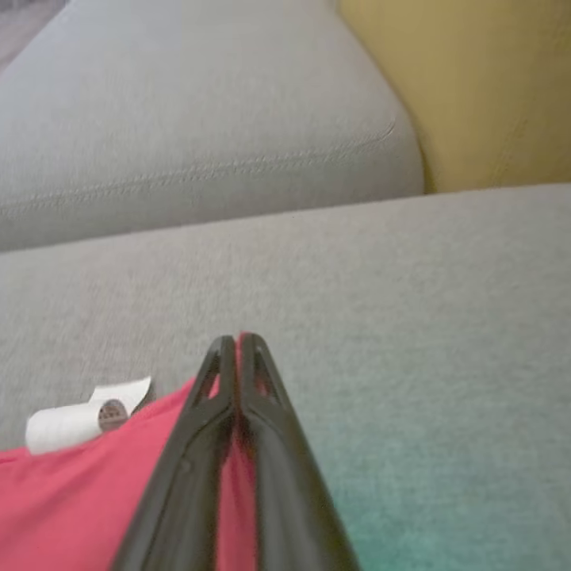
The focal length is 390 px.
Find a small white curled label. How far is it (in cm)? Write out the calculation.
Pixel: (82, 415)
Edge pixels: (25, 441), (151, 389)
Apparent span = √((151 - 25)² + (441 - 389)²) = 136 px
Physical span ≈ 5.1 cm
Distance = focal length · physical span / apparent span = 390 · 5.1 / 136 = 14.6 cm
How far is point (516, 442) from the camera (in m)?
0.13
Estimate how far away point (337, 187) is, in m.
0.36
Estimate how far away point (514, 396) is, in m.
0.14
